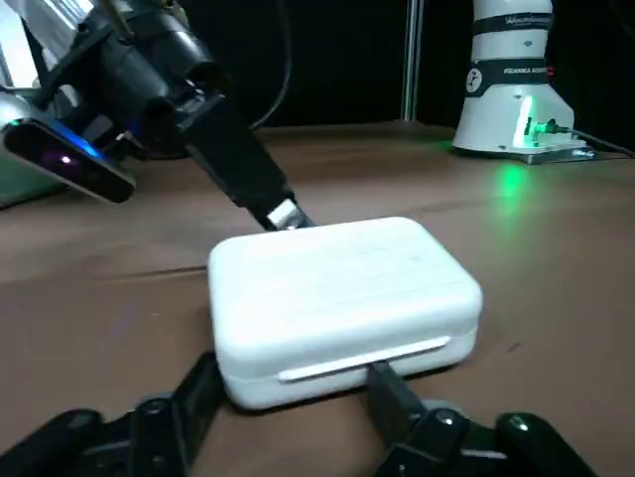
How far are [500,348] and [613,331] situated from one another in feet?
0.205

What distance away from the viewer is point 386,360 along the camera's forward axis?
0.144 metres

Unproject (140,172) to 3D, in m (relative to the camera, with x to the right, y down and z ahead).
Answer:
(-0.267, -0.107, 0.572)

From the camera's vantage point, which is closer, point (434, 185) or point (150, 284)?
point (150, 284)

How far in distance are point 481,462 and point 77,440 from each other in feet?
0.326

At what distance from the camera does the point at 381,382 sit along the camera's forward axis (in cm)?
12.9

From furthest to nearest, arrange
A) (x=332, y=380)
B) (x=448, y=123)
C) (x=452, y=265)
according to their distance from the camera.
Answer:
1. (x=448, y=123)
2. (x=452, y=265)
3. (x=332, y=380)

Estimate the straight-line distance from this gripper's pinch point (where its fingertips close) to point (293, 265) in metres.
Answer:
0.042

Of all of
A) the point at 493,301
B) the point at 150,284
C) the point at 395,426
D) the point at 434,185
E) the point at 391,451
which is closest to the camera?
the point at 391,451

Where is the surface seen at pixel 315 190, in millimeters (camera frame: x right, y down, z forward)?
(-5, -64, 457)

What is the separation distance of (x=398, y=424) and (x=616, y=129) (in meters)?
0.731

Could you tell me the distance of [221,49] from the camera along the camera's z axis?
3.489 ft

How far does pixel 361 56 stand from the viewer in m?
1.200

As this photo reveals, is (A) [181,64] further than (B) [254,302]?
Yes

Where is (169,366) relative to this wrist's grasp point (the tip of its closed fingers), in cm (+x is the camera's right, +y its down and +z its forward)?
(-5.9, 0.4, 1.5)

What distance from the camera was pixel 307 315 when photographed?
0.464 feet

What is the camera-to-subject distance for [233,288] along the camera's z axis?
15.3cm

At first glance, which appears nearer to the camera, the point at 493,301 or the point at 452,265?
the point at 452,265

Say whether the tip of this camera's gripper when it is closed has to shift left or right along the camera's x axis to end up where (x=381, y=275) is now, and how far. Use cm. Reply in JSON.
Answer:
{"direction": "right", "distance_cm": 3.4}

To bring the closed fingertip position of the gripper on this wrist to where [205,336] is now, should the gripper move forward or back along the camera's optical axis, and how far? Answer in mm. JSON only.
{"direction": "forward", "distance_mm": 35}

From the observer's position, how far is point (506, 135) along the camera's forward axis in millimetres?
607

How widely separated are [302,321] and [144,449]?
6.8 cm

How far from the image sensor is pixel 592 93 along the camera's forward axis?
628 millimetres

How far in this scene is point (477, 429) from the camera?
0.101m

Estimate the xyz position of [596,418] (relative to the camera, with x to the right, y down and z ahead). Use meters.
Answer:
(0.101, 0.064, 0.139)

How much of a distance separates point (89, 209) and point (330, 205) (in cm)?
25.2
